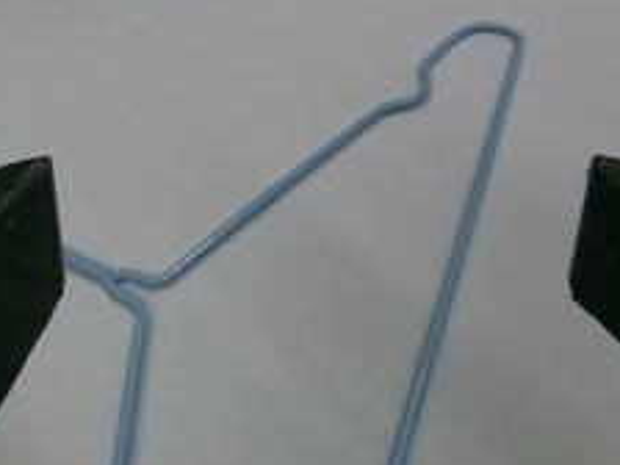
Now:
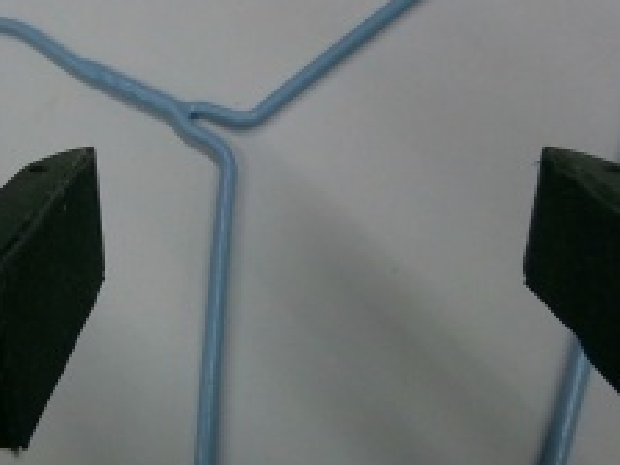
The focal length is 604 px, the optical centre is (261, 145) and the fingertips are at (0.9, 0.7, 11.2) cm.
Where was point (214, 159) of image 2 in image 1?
[132, 311]
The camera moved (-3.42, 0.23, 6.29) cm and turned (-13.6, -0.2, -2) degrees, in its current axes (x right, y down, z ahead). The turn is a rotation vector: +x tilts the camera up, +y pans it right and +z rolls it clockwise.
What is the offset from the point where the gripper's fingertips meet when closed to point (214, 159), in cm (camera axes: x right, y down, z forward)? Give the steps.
In image 1: (132, 311)
Lens distortion: small
Corrected for the turn = (132, 311) rotated by (13.6, 0.2, 2) degrees = (136, 159)
Parallax in x = 136 − 214 = -78 px
Pixels from centre = 136 − 261 = -125 px
Depth = (focal length × move right − pixels from centre × move ahead) ÷ parallax = (604 × (-3.42) − (-125) × 6.29) ÷ (-78) = (-2065.68 − (-786.25)) ÷ (-78) = -1279.43 ÷ (-78) = 16.4 cm
Right of the camera = (x − centre x) × depth ÷ focal length = (214 − 261) × 16.4 ÷ 604 = -1.3 cm
Down from the camera = (y − centre y) × depth ÷ focal length = (159 − 145) × 16.4 ÷ 604 = 0.4 cm
Offset = (right, down, depth) − fingertips = (-1.3, 0.4, 16.4) − (0.9, 0.7, 11.2) = (-2.2, -0.3, 5.2) cm
Between the fingers? no
